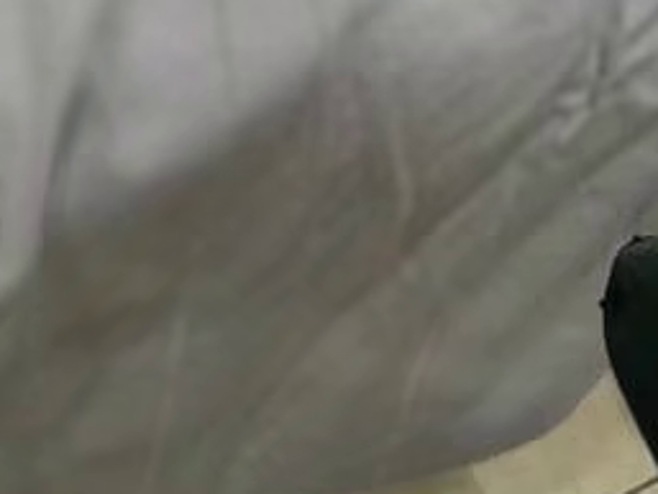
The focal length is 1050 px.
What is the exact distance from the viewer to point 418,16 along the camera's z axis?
0.27 m

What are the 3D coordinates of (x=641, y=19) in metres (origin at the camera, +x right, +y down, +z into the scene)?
(0.091, -0.067, 0.314)

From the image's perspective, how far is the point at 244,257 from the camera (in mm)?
279

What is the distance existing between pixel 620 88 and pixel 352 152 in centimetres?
9.7

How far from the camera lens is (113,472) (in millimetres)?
322

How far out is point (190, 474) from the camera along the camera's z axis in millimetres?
342

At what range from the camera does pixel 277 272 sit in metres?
0.29

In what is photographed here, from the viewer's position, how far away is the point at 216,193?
10.25 inches

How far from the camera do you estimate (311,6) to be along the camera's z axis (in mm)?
253

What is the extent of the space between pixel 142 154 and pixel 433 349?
134 millimetres

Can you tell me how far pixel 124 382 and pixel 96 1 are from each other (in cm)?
11.5

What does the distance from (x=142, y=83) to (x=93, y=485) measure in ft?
0.47

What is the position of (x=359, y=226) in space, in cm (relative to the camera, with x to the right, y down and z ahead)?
(0.8, -0.6, 29.1)

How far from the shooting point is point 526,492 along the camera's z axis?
2.581ft

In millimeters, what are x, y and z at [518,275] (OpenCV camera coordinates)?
(59, 9, 339)

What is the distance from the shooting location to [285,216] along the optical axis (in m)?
0.27

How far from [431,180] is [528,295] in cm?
7.1
